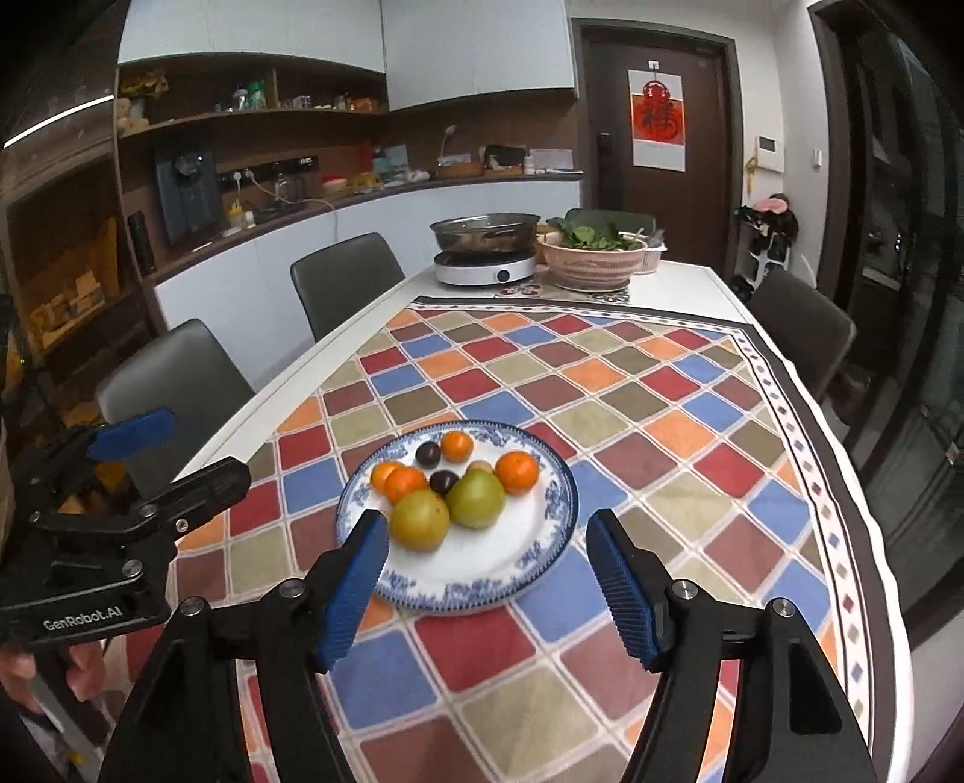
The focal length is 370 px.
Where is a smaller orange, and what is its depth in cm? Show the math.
Location: (517, 468)
Opposite edges: (506, 453), (529, 489)
Apparent size = sqrt((529 - 506)^2 + (489 - 453)^2) = 43 px
True size ≈ 3.8 cm
Depth = focal length * true size / apparent size = 370 * 3.8 / 43 = 32.7 cm
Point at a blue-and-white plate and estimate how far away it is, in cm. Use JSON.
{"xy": [476, 569], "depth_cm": 27.3}
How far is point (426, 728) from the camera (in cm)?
17.5
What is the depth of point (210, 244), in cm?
77.1
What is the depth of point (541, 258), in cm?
83.9
